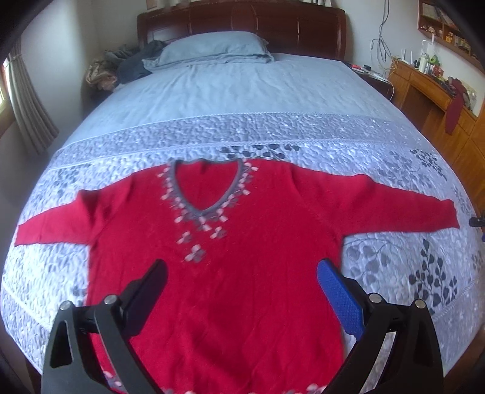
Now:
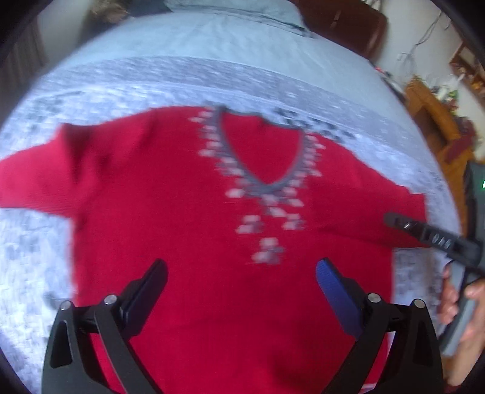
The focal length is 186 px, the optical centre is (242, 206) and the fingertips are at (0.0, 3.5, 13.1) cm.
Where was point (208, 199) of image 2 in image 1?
[162, 226]
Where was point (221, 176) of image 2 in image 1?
[173, 210]
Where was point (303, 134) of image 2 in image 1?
[241, 163]
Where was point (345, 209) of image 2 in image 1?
[270, 215]
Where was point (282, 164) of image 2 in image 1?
[217, 192]
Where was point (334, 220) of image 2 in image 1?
[256, 226]
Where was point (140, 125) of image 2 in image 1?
[126, 185]
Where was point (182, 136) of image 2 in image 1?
[151, 188]
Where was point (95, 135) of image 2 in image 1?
[100, 196]
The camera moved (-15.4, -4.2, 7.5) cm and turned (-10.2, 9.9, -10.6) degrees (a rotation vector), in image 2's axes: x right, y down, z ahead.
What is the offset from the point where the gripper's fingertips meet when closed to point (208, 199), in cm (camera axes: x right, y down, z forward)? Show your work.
Match in image 1: (162, 226)
Lens distortion: too large to triangulate
Depth ≈ 19.9 cm
Right of the camera = (x - centre x) * depth / focal length = (208 - 242) * 19.9 / 186 = -3.6 cm
Down from the camera = (y - centre y) * depth / focal length = (199 - 206) * 19.9 / 186 = -0.7 cm
Offset = (right, down, depth) - fingertips = (-3.6, -0.7, 19.9) - (0.0, 3.5, 13.1) = (-3.6, -4.2, 6.8) cm
Between the fingers? no
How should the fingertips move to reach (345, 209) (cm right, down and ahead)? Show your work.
Match in image 1: (270, 215)
Lens distortion: too large to triangulate
Depth ≈ 24.2 cm
Right of the camera ≈ 15.1 cm
Down from the camera ≈ 0.5 cm
Offset = (right, down, depth) - fingertips = (15.1, 0.5, 24.2) - (0.0, 3.5, 13.1) = (15.1, -3.0, 11.1) cm
Between the fingers? no
